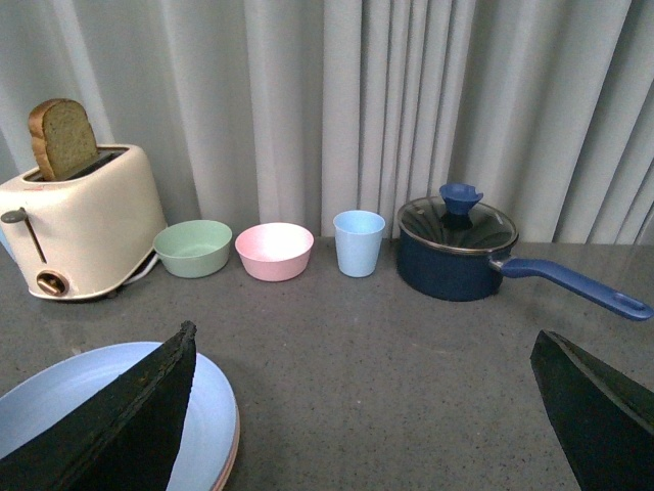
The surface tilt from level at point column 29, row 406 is 52 deg.
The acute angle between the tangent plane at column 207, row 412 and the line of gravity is 62 deg.
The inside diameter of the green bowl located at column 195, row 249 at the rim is 115 mm.
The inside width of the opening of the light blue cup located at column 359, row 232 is 67 mm.
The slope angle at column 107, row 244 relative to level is 87 deg.
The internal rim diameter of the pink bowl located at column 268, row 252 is 111 mm.
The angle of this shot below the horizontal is 29 deg.
